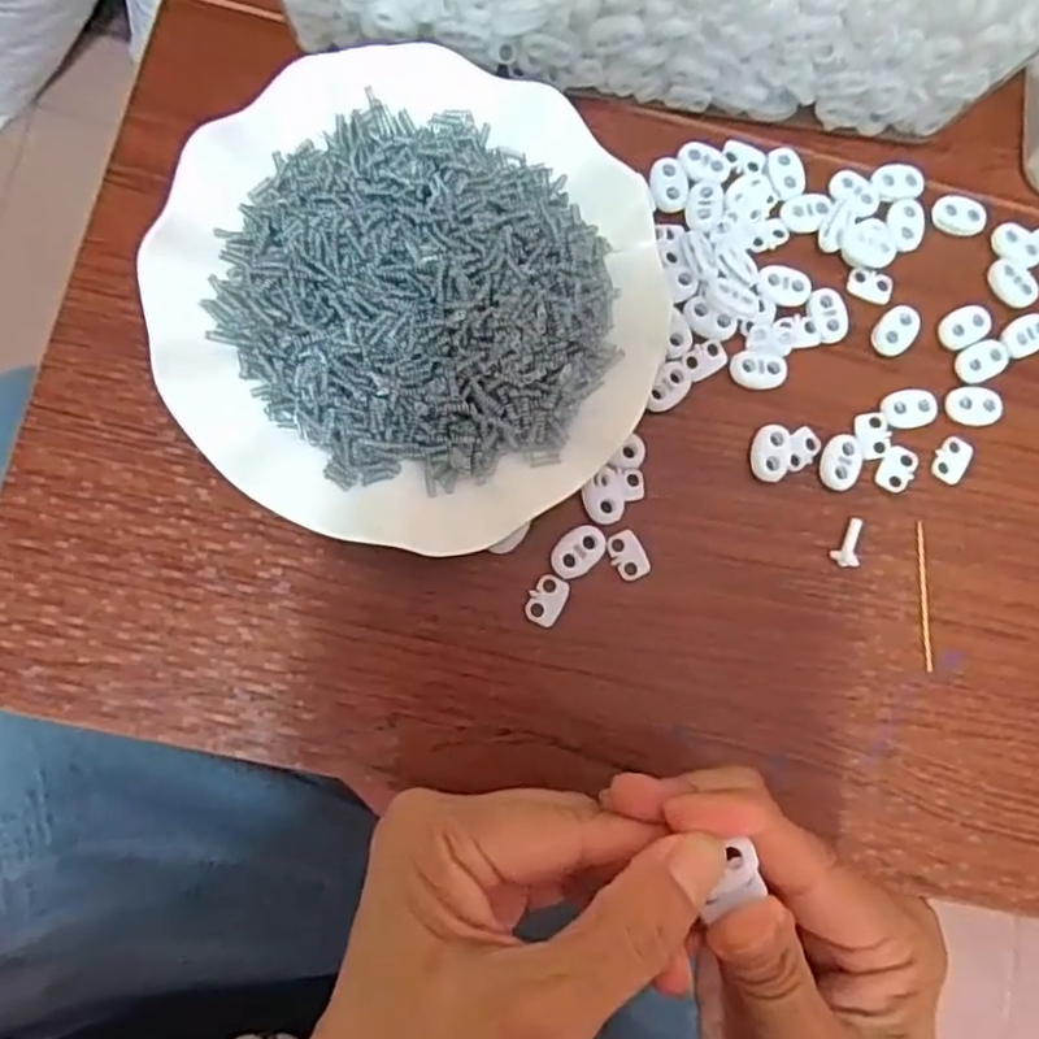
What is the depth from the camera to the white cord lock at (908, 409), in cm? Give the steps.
Edge pixels: (879, 409), (938, 409)
True size parallel to the image plane ≈ 2.4 cm
Size in the image = 938 − 879 = 59 px
Focal length ≈ 790 px
Depth = focal length × true size / size in the image = 790 × 2.4 / 59 = 32.1 cm
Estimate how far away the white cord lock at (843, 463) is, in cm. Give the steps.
Edge pixels: (841, 434), (841, 492)
True size parallel to the image plane ≈ 2.3 cm
Size in the image = 492 − 434 = 58 px
Depth = focal length × true size / size in the image = 790 × 2.3 / 58 = 31.3 cm
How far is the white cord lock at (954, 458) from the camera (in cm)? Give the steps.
Edge pixels: (963, 439), (939, 481)
True size parallel to the image plane ≈ 1.9 cm
Size in the image = √((963 − 939)² + (481 − 439)²) = 48 px
Depth = focal length × true size / size in the image = 790 × 1.9 / 48 = 31.3 cm
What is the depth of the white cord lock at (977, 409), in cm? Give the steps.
Edge pixels: (944, 406), (1003, 406)
True size parallel to the image plane ≈ 2.4 cm
Size in the image = 1003 − 944 = 59 px
Depth = focal length × true size / size in the image = 790 × 2.4 / 59 = 32.1 cm
